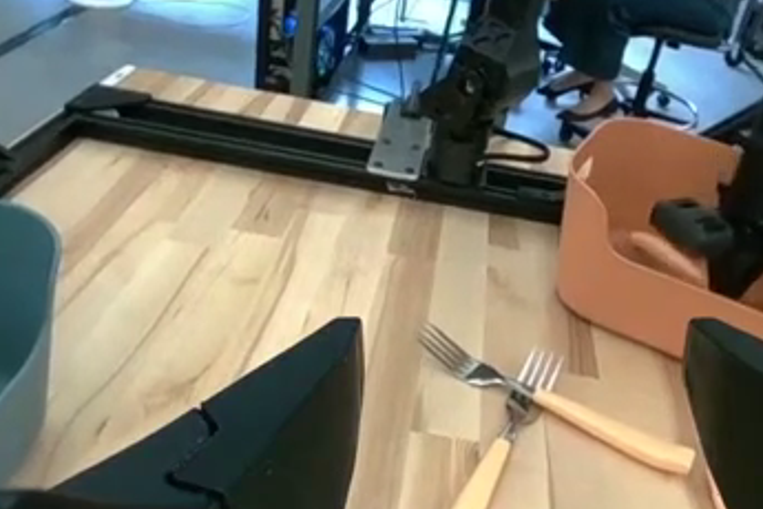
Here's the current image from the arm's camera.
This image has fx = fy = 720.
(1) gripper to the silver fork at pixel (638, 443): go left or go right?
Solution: right
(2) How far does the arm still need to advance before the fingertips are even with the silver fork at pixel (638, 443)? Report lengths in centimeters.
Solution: 29.0
